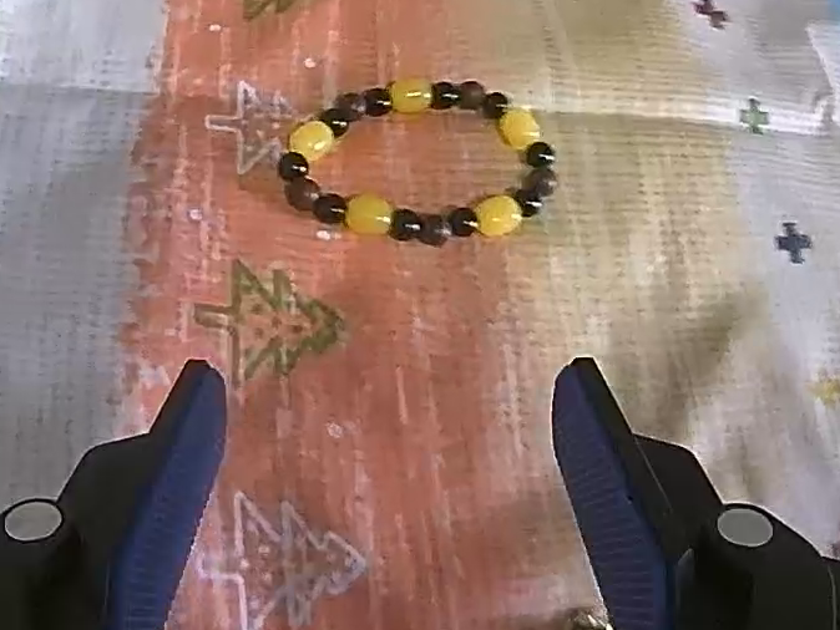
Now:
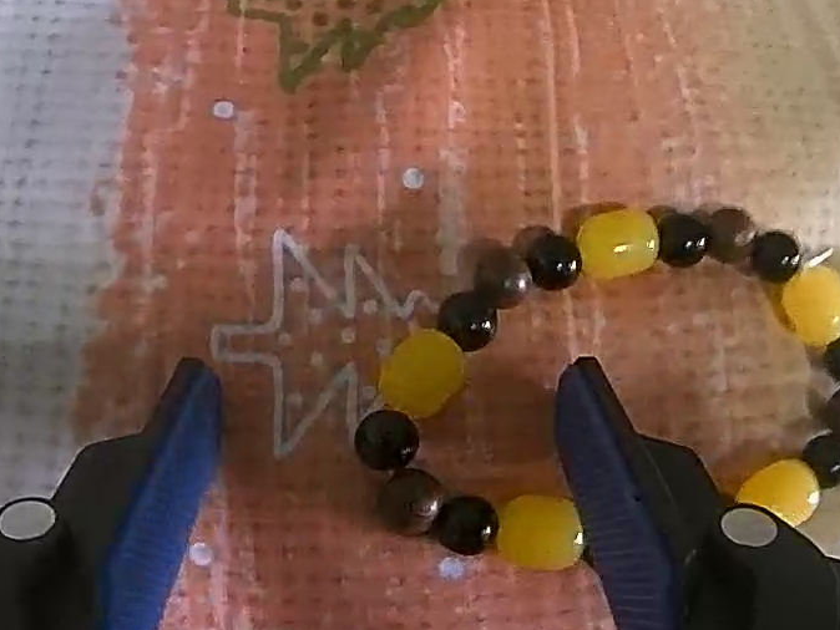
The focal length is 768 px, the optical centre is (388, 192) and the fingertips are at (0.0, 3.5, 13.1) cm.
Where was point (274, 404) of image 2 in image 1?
[237, 150]
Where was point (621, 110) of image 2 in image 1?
[416, 37]
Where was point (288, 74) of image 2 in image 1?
[248, 14]
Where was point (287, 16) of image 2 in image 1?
out of view
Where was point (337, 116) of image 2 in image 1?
[272, 33]
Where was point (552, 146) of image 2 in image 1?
[380, 53]
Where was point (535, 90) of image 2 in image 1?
[373, 27]
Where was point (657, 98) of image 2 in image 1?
[436, 33]
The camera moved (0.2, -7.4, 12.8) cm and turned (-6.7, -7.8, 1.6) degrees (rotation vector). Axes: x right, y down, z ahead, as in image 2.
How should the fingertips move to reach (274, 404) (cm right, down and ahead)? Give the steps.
In image 1: (237, 150)
Lens distortion: small
Corrected for the turn = (237, 150) rotated by (6.7, 7.8, -1.6) degrees = (340, 63)
Disparity in y = 63 − 404 = -341 px
Pixels from centre = 63 − 192 = -129 px
Depth = (focal length × move down − pixels from centre × move ahead) / disparity = (768 × (-7.4) − (-129) × 12.8) / (-341) = (-5683.2 − (-1651.2)) / (-341) = -4032 / (-341) = 11.8 cm
Right of the camera ≈ -1.8 cm
Down from the camera ≈ 3.4 cm
Offset = (right, down, depth) − fingertips = (-1.8, 3.4, 11.8) − (0.0, 3.5, 13.1) = (-1.8, -0.1, -1.3) cm
Would closing now pinch that exact spot? yes
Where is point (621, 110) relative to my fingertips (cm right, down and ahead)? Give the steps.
In image 1: (416, 37)
Lens distortion: small
Corrected for the turn = (416, 37) rotated by (6.7, 7.8, -1.6) degrees = (519, -65)
Disparity in y = -65 − 110 = -175 px
Pixels from centre = -65 − 192 = -257 px
Depth = (focal length × move down − pixels from centre × move ahead) / disparity = (768 × (-7.4) − (-257) × 12.8) / (-175) = (-5683.2 − (-3289.6)) / (-175) = -2393.6 / (-175) = 13.7 cm
Right of the camera = (x − centre x) × depth / focal length = (621 − 388) × 13.7 / 768 = 4.2 cm
Down from the camera = (y − centre y) × depth / focal length = (110 − 192) × 13.7 / 768 = -1.5 cm
Offset = (right, down, depth) − fingertips = (4.2, -1.5, 13.7) − (0.0, 3.5, 13.1) = (4.2, -5.0, 0.6) cm
Would closing now pinch that exact spot? no
